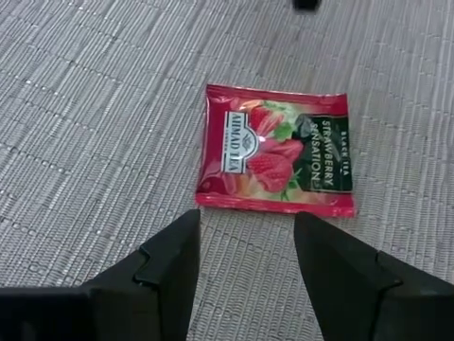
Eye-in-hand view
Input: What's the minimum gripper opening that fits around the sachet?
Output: 7.9 centimetres
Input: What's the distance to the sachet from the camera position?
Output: 15.9 centimetres
